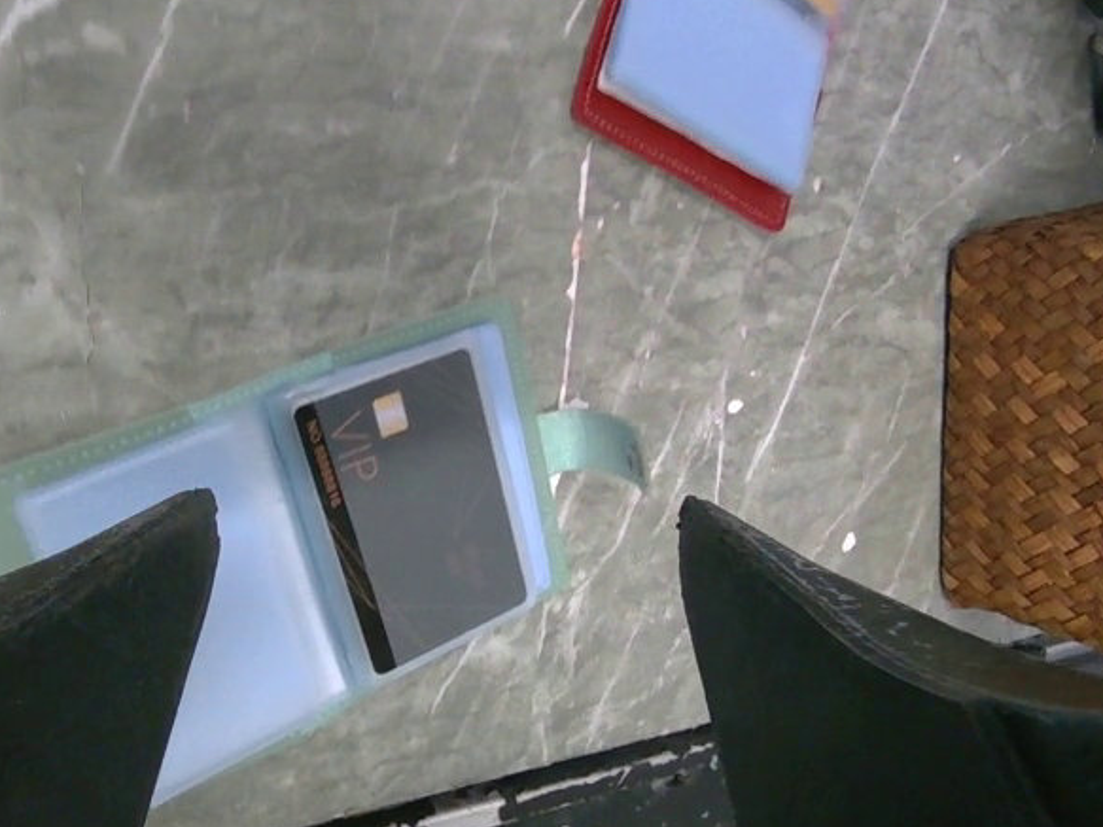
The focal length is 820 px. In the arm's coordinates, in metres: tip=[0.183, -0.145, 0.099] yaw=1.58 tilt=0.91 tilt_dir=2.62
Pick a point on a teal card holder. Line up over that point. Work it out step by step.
Teal card holder: at (246, 525)
Going straight down, the gripper lands at: (288, 444)
Offset right in the picture ~ -0.010 m
Offset up in the picture ~ -0.022 m
Picture right, in the arm's axes = (cos(yaw), sin(yaw)) = (cos(1.58), sin(1.58)) = (-0.009, 1.000)
Picture up, in the arm's axes = (-sin(yaw), cos(yaw)) = (-1.000, -0.009)
Move = offset right * picture right + offset up * picture up = -0.010 * (-0.009, 1.000) + (-0.022) * (-1.000, -0.009) = (0.022, -0.010) m
Target = tip + move = (0.183, -0.145) + (0.022, -0.010) = (0.205, -0.155) m
Distance to move = sqrt(0.022**2 + (-0.010)**2) = 0.024 m
Already lined up (within 0.02 m)? 0.024 >= 0.02, so no
